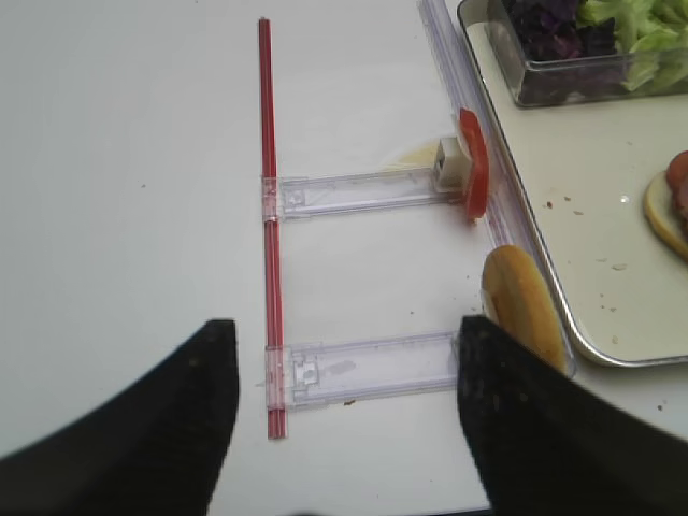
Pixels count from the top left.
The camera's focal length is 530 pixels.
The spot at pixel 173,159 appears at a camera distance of 43.4 cm.
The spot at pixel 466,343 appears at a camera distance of 11.2 cm.
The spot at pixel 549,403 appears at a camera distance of 8.0 cm.
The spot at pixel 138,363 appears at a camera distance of 34.0 cm.
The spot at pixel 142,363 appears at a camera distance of 34.0 cm.
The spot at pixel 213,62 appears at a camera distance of 49.9 cm.
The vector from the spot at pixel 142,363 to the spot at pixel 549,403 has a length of 31.1 cm.
